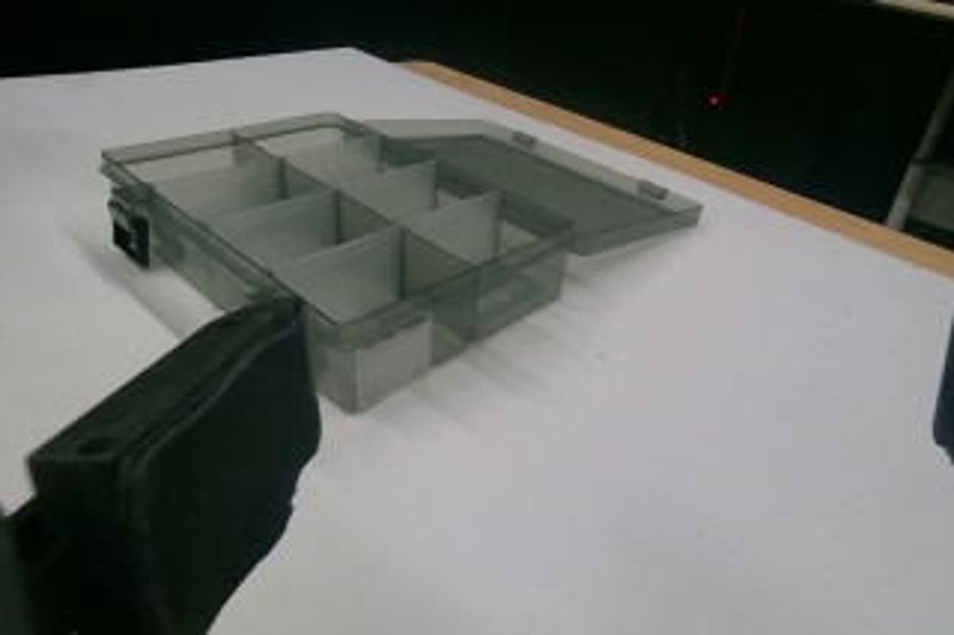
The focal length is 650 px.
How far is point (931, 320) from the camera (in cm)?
35.5
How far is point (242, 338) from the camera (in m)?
0.074
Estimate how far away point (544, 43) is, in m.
1.710
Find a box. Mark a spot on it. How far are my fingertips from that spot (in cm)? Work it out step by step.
Where the fingertips would meet: at (616, 314), depth ~ 11.2 cm
Box: at (409, 225), depth ~ 28.8 cm
Ahead = object depth - fingertip depth = 28.8 - 11.2 = 17.6 cm
Right of the fingertips ~ -7.8 cm
Down from the fingertips ~ -3.0 cm
Total distance = sqrt(ahead**2 + right**2 + down**2) = sqrt(17.6**2 + (-7.8)**2 + (-3.0)**2) = 19.5 cm
